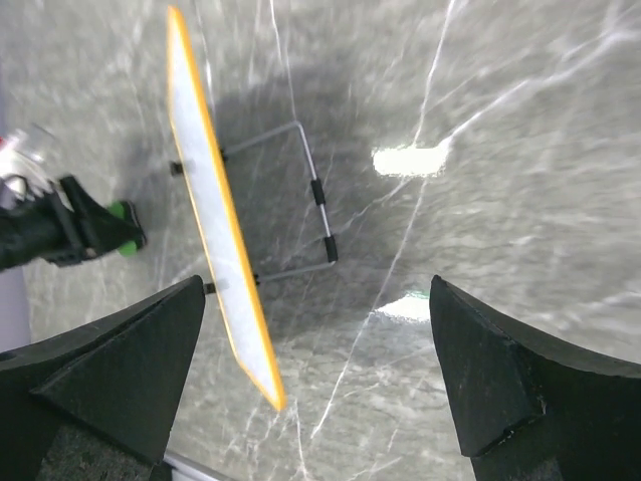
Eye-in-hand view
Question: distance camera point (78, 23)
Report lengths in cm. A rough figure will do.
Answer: ~55 cm

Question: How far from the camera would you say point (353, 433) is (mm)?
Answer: ~431 mm

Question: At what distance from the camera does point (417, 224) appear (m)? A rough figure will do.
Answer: ~0.37 m

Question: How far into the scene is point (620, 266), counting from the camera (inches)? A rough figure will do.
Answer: ~12 in

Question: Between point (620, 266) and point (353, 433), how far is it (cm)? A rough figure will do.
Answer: ~31 cm

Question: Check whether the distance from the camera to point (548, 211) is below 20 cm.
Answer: No

